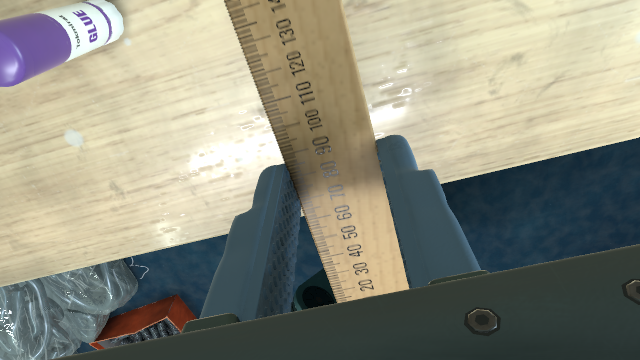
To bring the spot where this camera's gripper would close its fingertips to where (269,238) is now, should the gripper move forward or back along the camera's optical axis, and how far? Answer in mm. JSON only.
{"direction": "back", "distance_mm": 41}

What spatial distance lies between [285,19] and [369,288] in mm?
116

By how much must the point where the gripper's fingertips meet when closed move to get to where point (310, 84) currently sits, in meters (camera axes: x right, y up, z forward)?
(-0.009, 0.029, -0.020)

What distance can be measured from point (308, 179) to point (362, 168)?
0.020m

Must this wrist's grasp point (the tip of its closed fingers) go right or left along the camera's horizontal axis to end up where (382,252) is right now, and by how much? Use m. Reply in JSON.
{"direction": "right", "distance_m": 0.020}

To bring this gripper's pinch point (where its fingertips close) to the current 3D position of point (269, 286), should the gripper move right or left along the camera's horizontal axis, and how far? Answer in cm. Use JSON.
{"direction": "left", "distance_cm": 1.9}

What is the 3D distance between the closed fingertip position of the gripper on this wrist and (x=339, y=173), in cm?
0.4

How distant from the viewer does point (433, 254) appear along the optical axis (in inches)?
3.41

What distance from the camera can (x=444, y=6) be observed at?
24.0cm

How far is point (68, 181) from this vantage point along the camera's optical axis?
1.001ft

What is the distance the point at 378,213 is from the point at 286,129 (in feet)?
0.162

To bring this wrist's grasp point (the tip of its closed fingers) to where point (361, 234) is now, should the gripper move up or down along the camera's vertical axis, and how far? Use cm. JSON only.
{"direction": "down", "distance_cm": 2.5}

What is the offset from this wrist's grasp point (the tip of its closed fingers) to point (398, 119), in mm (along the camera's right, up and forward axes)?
(47, 39, 124)

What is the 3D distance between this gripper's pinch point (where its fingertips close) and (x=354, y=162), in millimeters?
9

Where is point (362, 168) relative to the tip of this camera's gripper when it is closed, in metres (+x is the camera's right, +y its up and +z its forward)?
(0.009, 0.002, -0.005)

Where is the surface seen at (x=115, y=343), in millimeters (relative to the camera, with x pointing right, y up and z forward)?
(-789, -631, 1556)

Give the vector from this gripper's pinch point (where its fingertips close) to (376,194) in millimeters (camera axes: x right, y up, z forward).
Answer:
(15, -8, 1)

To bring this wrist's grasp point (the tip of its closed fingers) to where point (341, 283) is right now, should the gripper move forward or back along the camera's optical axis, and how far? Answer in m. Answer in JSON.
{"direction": "forward", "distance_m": 0.024}

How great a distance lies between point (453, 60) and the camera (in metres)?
0.256

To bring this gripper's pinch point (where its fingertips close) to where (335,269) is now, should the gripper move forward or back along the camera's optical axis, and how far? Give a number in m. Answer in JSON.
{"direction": "forward", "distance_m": 0.020}
